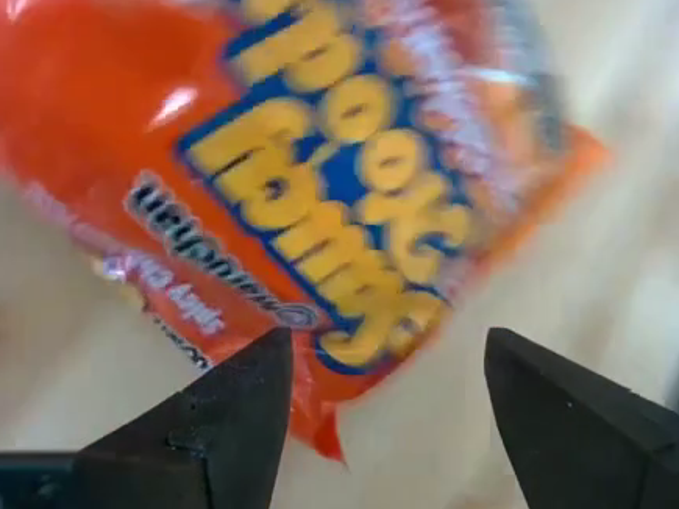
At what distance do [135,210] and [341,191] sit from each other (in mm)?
40

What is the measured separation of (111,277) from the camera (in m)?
0.115

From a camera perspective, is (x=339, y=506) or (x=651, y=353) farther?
(x=651, y=353)

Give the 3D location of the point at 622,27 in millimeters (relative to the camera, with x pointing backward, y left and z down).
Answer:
(-187, -105, -85)

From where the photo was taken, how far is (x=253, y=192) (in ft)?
0.317

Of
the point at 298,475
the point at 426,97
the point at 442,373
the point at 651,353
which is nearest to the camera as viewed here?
the point at 426,97

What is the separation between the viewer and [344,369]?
0.391 ft

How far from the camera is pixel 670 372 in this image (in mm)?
238

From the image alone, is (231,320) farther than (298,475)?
No

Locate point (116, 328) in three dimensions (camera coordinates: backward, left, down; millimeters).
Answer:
(-119, 52, 17)

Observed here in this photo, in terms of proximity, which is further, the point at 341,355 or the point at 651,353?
the point at 651,353

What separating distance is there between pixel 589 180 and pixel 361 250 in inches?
4.89

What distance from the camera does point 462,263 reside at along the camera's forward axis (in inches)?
4.90

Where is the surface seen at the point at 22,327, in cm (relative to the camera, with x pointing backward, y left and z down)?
(-11.0, 6.9, 1.6)

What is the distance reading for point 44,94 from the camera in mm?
88

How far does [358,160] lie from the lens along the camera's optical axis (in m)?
0.104

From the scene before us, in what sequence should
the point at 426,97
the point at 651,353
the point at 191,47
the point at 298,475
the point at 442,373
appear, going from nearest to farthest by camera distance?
the point at 191,47 < the point at 426,97 < the point at 298,475 < the point at 442,373 < the point at 651,353

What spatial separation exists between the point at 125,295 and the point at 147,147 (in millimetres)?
44

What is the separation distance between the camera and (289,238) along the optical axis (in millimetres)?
102

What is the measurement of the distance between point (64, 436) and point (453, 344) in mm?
116

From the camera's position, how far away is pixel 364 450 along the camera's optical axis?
0.158m

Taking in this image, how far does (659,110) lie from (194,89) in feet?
0.646
